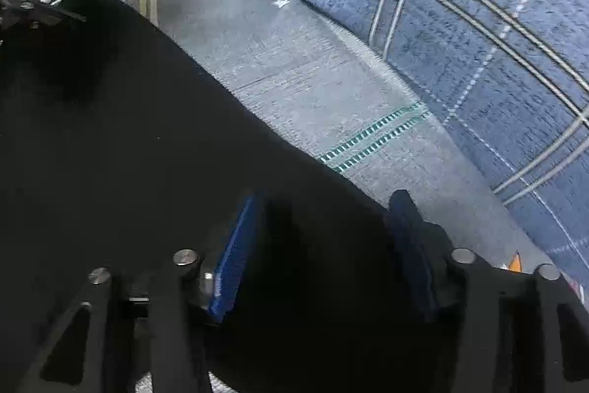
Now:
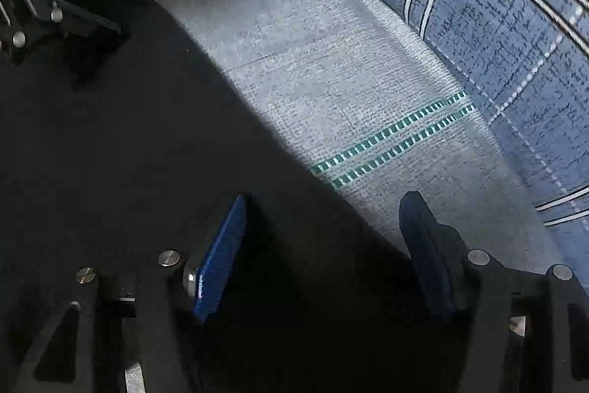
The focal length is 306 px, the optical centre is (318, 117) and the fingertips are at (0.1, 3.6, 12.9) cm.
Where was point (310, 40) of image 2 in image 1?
[297, 64]
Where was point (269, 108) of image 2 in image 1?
[271, 118]
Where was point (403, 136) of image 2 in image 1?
[377, 135]
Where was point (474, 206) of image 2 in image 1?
[440, 188]
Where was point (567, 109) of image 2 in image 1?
[505, 102]
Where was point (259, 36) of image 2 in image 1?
[254, 62]
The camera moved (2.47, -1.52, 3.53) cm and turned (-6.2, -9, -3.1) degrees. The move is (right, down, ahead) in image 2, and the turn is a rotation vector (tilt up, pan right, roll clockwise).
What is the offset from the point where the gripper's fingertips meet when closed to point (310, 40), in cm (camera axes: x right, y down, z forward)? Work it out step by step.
In image 1: (297, 64)
Lens distortion: small
Without the rotation = (297, 64) rotated by (6.2, 9, 3.1) degrees = (349, 29)
Parallax in x = 349 - 310 = 39 px
Pixels from centre = 349 - 318 = 31 px
Depth = (focal length * move right - pixels from centre * move ahead) / parallax = (306 * 2.47 - 31 * 3.53) / 39 = (755.82 - 109.43) / 39 = 646.39 / 39 = 16.6 cm
Right of the camera = (x - centre x) * depth / focal length = (310 - 318) * 16.6 / 306 = -0.4 cm
Down from the camera = (y - centre y) * depth / focal length = (40 - 117) * 16.6 / 306 = -4.2 cm
From the fingertips = (right, down, depth) - fingertips = (-0.4, -4.2, 16.6) - (0.1, 3.6, 12.9) = (-0.5, -7.8, 3.7) cm
Between the fingers? no
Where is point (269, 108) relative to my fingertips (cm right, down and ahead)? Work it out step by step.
In image 1: (271, 118)
Lens distortion: small
Without the rotation = (271, 118) rotated by (6.2, 9, 3.1) degrees = (320, 84)
Parallax in x = 320 - 269 = 51 px
Pixels from centre = 320 - 318 = 2 px
Depth = (focal length * move right - pixels from centre * move ahead) / parallax = (306 * 2.47 - 2 * 3.53) / 51 = (755.82 - 7.06) / 51 = 748.76 / 51 = 14.7 cm
Right of the camera = (x - centre x) * depth / focal length = (269 - 318) * 14.7 / 306 = -2.4 cm
Down from the camera = (y - centre y) * depth / focal length = (108 - 117) * 14.7 / 306 = -0.4 cm
From the fingertips = (right, down, depth) - fingertips = (-2.4, -0.4, 14.7) - (0.1, 3.6, 12.9) = (-2.5, -4.0, 1.8) cm
Between the fingers? no
